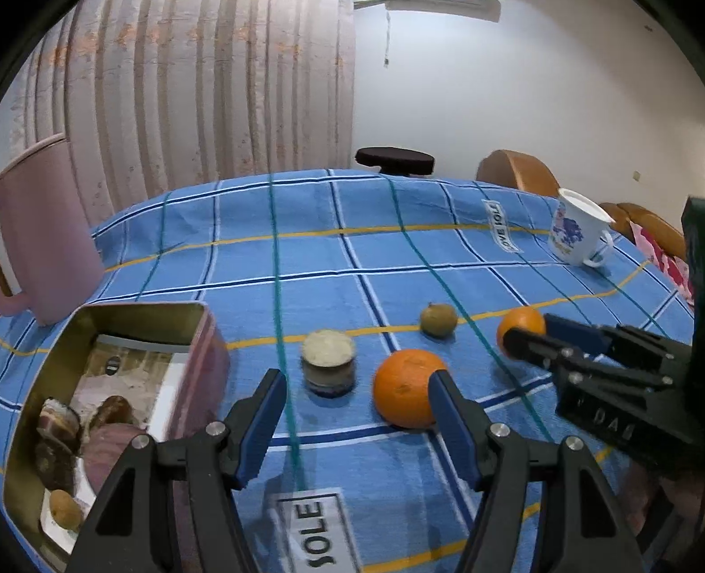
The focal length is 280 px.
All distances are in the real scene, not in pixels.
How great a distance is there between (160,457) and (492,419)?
0.579 feet

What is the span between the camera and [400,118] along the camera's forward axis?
212.0cm

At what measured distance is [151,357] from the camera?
16.8 cm

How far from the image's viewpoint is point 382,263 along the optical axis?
11.18 inches

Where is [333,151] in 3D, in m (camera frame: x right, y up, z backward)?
(-0.157, 1.127, -2.099)

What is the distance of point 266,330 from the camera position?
7.96 inches

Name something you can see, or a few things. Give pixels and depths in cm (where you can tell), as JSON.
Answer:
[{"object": "pink jug", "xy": [44, 237]}, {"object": "stool", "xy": [394, 158], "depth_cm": 181.4}, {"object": "small round jar", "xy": [328, 362], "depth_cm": 14.8}, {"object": "gold tin", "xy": [143, 310], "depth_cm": 15.7}]

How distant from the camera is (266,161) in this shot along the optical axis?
4.486 feet

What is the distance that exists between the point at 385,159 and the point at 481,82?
1.214 meters

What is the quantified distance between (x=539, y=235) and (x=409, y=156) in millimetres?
1786

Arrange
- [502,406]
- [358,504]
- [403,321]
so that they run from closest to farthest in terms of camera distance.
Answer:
[358,504], [502,406], [403,321]

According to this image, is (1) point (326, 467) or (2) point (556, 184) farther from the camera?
(2) point (556, 184)

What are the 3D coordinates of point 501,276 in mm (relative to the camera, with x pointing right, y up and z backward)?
(166, 13, -275)

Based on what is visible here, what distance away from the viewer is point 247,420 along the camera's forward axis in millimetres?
78

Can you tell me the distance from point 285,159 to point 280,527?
5.865 ft

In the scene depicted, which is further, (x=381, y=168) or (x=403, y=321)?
(x=381, y=168)

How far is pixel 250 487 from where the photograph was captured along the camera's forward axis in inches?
4.23

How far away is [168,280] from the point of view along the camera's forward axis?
251 mm
